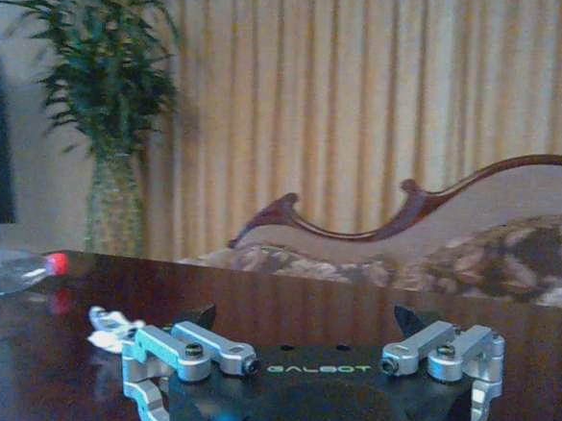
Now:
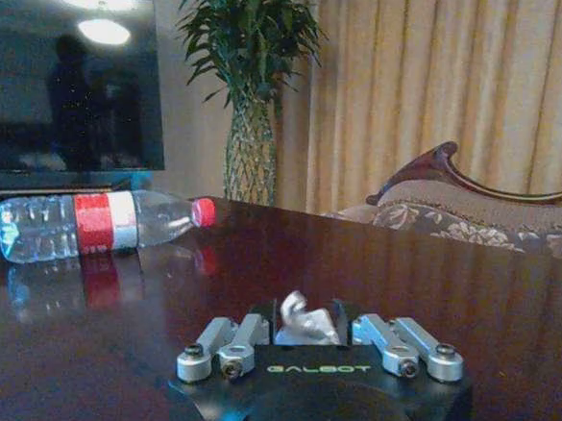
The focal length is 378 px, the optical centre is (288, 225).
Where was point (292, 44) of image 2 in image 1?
[154, 105]
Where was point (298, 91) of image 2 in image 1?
[161, 146]
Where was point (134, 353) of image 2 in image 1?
[0, 357]
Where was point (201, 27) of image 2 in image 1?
[58, 82]
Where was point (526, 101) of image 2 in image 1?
[350, 160]
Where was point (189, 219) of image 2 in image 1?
[43, 270]
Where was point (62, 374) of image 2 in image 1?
out of view
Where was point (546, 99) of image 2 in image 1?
[363, 159]
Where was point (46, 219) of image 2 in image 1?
out of view
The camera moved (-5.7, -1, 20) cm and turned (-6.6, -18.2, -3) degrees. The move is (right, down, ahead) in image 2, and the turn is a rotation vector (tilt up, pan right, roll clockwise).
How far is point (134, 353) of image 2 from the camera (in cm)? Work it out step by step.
In image 1: (0, 357)
Lens distortion: small
With the camera's turn undone = (0, 357) rotated by (6.6, 18.2, 3) degrees = (158, 283)
Parallax in y = 283 - 353 = -70 px
Pixels from centre = 283 - 225 = 58 px
Depth = (focal length * move down - pixels from centre * move ahead) / parallax = (378 * (-1) - 58 * 20) / (-70) = (-378 - 1160) / (-70) = -1538 / (-70) = 22.0 cm
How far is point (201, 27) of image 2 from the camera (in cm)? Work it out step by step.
In image 1: (58, 82)
Lens distortion: small
With the camera's turn undone = (58, 82) rotated by (6.6, 18.2, 3) degrees = (201, 43)
Parallax in y = 43 - 27 = 16 px
Pixels from centre = 43 - 225 = -182 px
Depth = (focal length * move down - pixels from centre * move ahead) / parallax = (378 * (-1) - (-182) * 20) / 16 = (-378 - (-3640)) / 16 = 3262 / 16 = 203.9 cm
